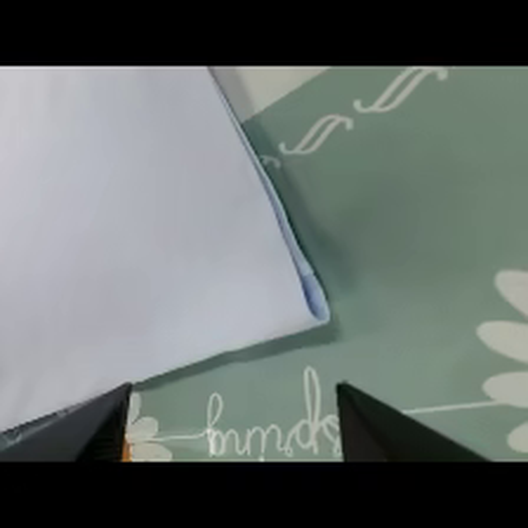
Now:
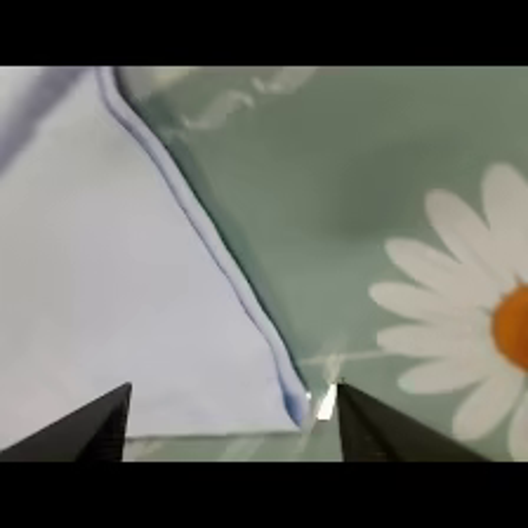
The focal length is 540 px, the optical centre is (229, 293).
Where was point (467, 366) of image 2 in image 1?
out of view
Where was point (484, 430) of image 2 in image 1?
out of view
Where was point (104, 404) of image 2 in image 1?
on the gripper
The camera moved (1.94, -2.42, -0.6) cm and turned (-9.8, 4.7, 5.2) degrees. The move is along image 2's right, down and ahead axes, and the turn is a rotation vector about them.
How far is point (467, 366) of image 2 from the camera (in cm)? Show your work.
Same point in image 1: out of view, so can't triangulate
Depth ≈ 20.6 cm
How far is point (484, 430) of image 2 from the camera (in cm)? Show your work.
Same point in image 1: out of view, so can't triangulate
Depth ≈ 21.6 cm
